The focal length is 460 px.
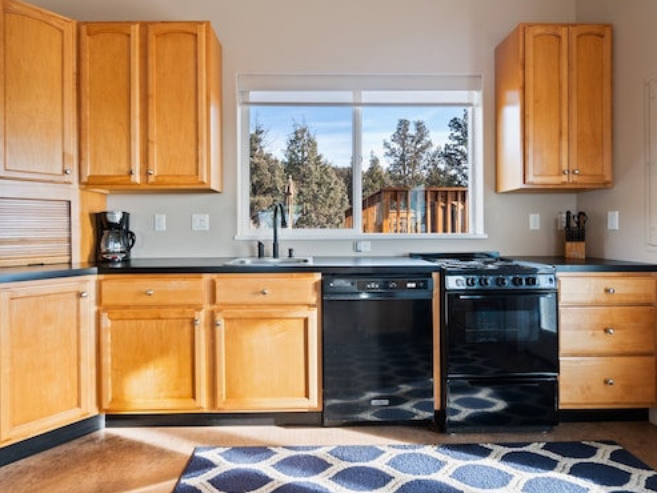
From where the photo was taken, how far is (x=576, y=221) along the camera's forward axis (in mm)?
3144

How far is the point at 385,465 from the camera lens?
2.15 metres

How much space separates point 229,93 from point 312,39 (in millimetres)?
686

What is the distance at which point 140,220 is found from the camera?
123 inches

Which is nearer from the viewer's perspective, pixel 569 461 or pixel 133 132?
pixel 569 461

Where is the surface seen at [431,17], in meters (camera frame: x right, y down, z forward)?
(0.71, -1.59, 3.20)

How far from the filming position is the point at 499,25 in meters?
3.22

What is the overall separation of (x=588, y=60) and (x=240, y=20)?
2.26m

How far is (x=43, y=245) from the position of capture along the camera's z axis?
2644 millimetres

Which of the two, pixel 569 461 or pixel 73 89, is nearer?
pixel 569 461

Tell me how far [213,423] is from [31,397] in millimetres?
933

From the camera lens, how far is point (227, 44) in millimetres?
3123

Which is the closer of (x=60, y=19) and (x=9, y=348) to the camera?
(x=9, y=348)

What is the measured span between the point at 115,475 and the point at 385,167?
246 centimetres

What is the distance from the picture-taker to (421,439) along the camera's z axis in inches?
96.3

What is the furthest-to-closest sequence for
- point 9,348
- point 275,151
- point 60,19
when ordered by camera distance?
point 275,151 → point 60,19 → point 9,348

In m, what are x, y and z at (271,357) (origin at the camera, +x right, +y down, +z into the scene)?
(-0.32, 0.61, 2.52)

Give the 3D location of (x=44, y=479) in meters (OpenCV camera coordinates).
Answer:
(-1.29, 1.05, 2.05)

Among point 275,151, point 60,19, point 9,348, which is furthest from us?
point 275,151

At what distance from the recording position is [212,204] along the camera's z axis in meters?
3.15

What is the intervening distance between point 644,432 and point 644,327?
0.57 meters

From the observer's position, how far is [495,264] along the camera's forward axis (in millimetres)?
2635

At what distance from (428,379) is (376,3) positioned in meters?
2.51
